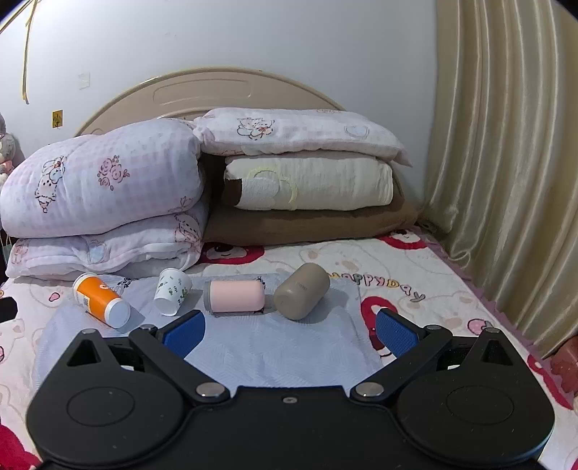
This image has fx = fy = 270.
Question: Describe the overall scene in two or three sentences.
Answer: A bed with a curved headboard is piled with folded bedding and pillows, next to a long beige curtain. Four small objects sit in a loose row on a grey-blue cloth spread over a patterned sheet: an orange and white cylinder, a white cup-like object with dark markings, a pink and white block-like object and a taupe rounded object. Two black gripper arms with blue tips reach in from the bottom of the view.

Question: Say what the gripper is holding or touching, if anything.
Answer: The gripper is open and doesn't appear to be holding anything.

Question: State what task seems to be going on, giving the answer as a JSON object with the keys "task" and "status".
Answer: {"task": "possibly picking up or arranging small objects on a bed", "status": "nothing grasped yet"}

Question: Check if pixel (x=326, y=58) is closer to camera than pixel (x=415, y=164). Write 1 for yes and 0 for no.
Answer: 1

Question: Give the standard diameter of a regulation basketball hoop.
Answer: A regulation basketball hoop is 18 inches (about 46 cm) in diameter.

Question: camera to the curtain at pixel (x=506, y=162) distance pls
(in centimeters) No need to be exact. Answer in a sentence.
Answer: The scene depth at the curtain at pixel (x=506, y=162) is 76 cm.

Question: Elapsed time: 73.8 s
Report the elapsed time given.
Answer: 73.8 seconds

